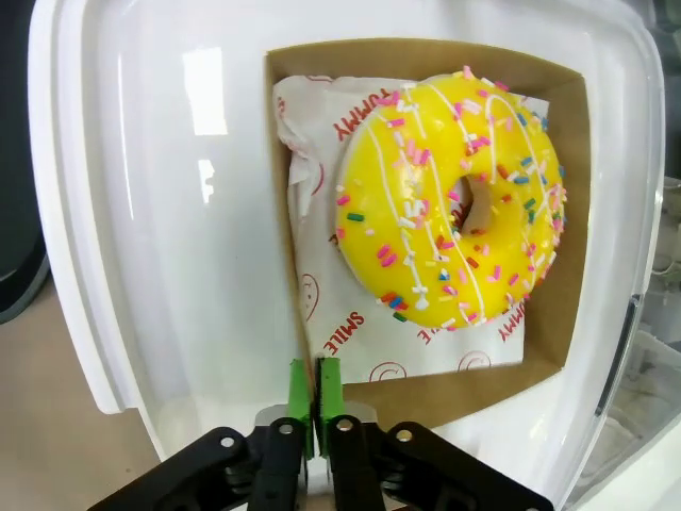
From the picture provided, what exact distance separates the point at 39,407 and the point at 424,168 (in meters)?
0.218

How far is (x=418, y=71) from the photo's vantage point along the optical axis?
0.121m

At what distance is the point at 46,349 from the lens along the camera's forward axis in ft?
0.481

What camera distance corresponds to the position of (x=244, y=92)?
0.413 feet

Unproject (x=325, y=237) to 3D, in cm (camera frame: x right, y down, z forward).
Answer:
(-0.3, -1.1, 13.8)

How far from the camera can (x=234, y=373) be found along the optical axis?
0.158 metres

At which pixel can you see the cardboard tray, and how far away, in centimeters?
(448, 384), 15.8 centimeters

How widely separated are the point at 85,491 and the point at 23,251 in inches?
6.12

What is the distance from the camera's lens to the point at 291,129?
0.397 feet

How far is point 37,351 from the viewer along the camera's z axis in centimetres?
14.7

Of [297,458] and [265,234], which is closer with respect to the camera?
[297,458]

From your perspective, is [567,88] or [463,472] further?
[567,88]

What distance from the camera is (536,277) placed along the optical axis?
0.454 feet

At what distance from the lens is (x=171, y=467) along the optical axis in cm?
7.9

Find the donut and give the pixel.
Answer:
(452,202)

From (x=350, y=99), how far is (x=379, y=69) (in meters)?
0.015

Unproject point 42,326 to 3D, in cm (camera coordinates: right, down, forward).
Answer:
(-13.6, 2.7, 14.3)

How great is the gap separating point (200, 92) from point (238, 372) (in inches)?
4.44
